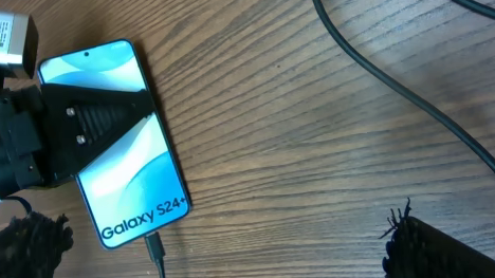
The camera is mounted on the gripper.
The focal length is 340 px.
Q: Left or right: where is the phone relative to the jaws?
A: left
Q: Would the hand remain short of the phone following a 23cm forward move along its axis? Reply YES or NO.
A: NO
